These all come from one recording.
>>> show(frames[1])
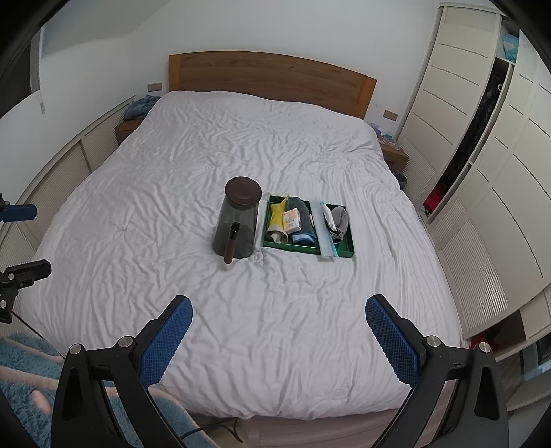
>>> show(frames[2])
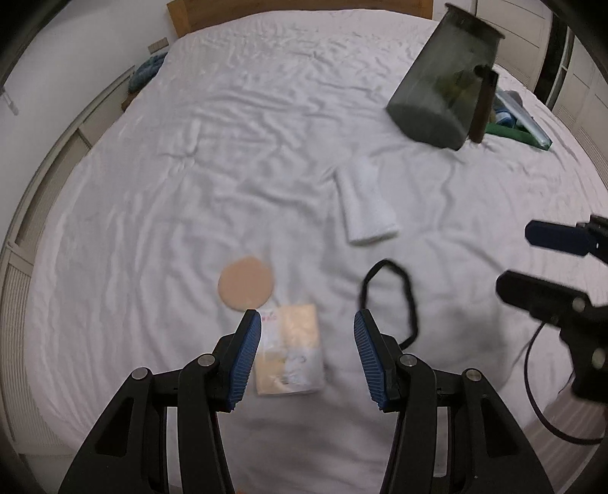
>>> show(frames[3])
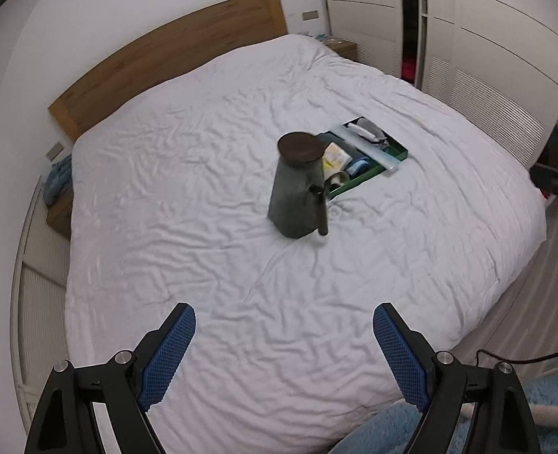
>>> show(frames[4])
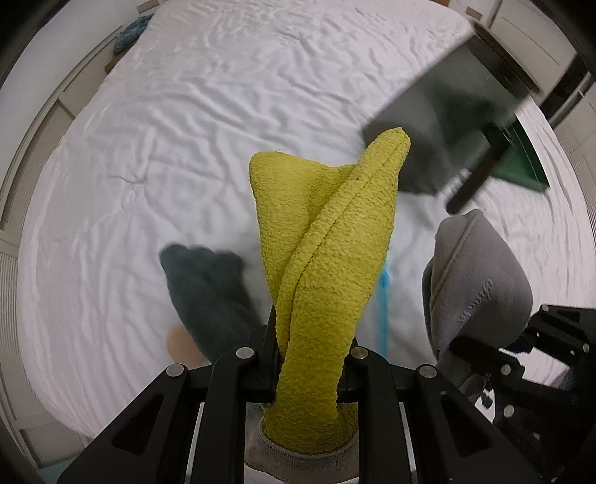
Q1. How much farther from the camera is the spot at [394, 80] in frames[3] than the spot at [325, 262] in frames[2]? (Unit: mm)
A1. 665

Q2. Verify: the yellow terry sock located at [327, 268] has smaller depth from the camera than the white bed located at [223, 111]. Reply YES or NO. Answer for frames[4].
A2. YES.

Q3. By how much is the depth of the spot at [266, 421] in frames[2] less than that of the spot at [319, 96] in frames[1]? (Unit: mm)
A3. 1350

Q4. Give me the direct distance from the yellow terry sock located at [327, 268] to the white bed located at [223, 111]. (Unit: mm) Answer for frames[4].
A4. 323

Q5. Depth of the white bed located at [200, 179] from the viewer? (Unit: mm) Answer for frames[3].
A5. 725

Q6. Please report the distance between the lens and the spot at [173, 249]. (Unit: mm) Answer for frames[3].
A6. 600

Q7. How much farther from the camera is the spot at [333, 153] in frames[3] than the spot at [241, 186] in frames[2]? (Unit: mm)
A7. 356

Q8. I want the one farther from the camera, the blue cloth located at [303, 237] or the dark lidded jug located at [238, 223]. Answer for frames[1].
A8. blue cloth

